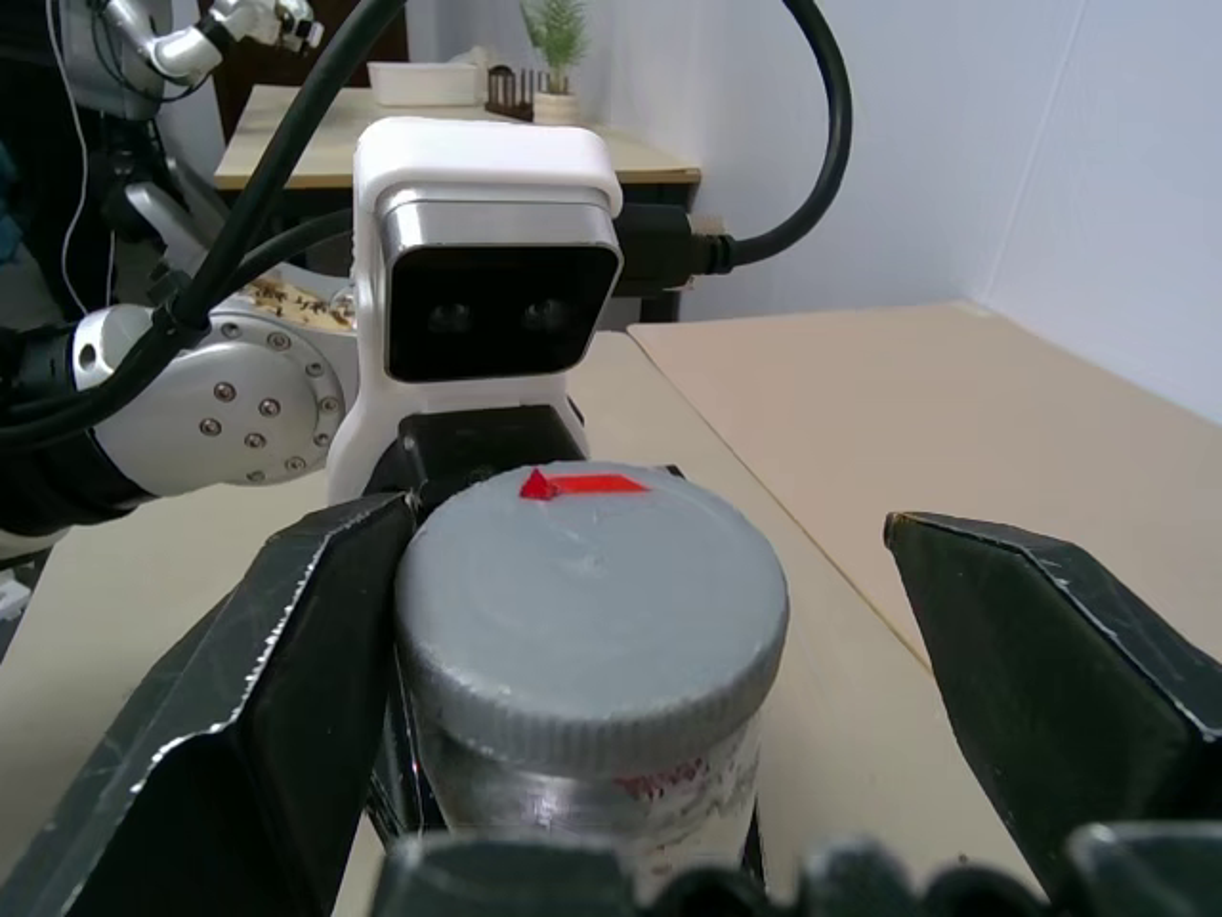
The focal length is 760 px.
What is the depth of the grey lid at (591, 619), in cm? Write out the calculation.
Physical span ≈ 4.2 cm
Endpoints: (400, 619), (785, 619)
Span in pixels = 785 − 400 = 385 px
Distance from the camera = focal length × physical span / span in pixels = 760 × 4.2 / 385 = 8.3 cm
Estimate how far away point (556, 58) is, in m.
1.380
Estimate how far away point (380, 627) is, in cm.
8.2
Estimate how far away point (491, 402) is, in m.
0.162
